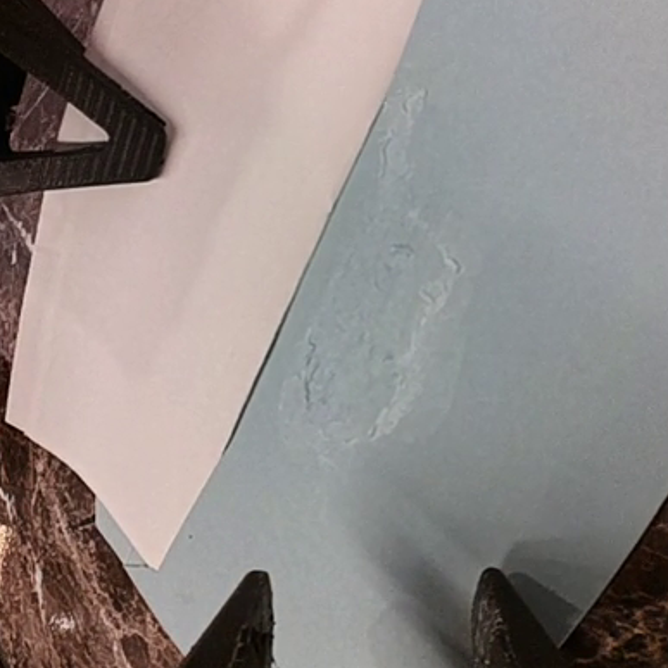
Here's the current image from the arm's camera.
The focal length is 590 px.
Quick one: down or up in the image to get the gripper lined up with the letter near (233, 159)?

Up

Horizontally in the image, is the letter near (233, 159) on the left or the right of the envelope near (629, 140)?

Left

which direction in depth does the envelope near (629, 140) travel to get to the letter near (233, 159): farther from the camera or closer to it?

Farther

